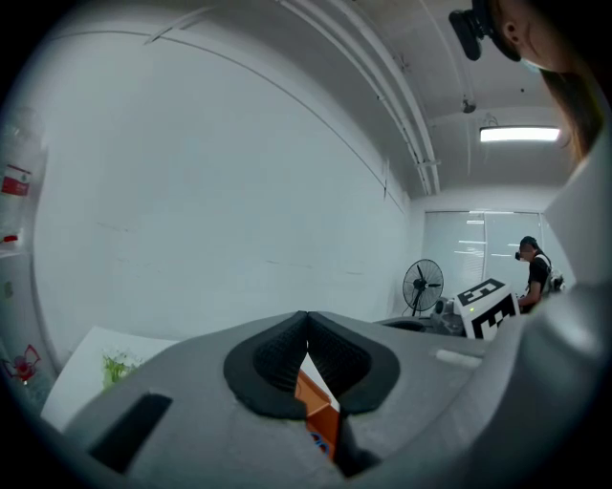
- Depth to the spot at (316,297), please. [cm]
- 96 cm
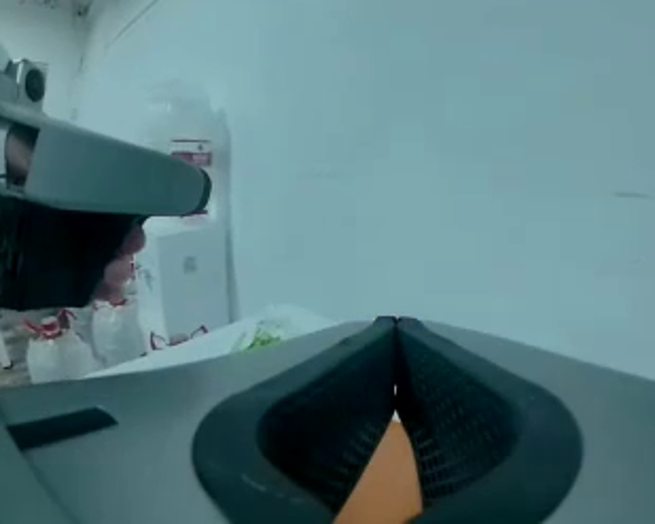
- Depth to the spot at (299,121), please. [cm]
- 94 cm
